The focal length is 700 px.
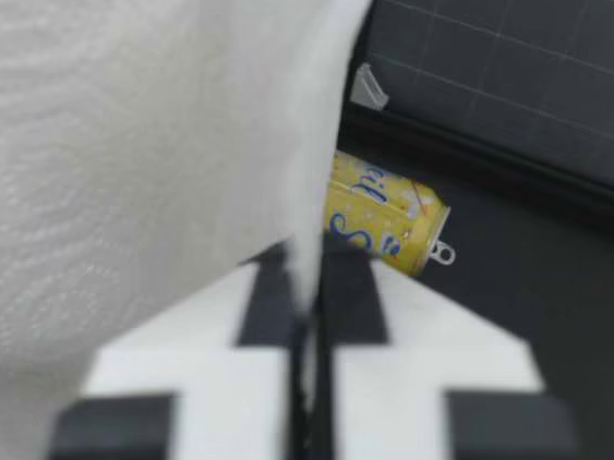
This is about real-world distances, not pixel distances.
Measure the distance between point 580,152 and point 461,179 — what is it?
112mm

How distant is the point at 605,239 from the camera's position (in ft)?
1.760

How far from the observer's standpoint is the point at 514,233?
1.709 feet

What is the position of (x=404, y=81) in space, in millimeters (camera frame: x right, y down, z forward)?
(85, -131, 614)

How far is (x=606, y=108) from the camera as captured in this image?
1.848 feet

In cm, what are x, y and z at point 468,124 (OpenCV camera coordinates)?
(14.2, -9.3, 61.4)

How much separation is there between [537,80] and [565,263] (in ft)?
0.528

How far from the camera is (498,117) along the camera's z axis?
23.63 inches

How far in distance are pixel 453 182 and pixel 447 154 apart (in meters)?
0.035

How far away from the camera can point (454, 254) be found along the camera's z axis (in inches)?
18.91

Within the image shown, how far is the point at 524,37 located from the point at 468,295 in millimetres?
227

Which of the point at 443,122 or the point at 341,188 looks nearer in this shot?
the point at 341,188

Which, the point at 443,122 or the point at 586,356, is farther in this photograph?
the point at 443,122

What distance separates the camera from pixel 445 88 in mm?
604

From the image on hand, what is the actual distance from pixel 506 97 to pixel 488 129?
33 mm

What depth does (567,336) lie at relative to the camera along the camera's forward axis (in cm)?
44.6

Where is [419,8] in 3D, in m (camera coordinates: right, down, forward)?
(0.092, -0.181, 0.572)

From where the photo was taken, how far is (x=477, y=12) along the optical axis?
556 mm

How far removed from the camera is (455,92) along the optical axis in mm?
602

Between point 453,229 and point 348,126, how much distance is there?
144 millimetres

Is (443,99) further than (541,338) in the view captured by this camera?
Yes
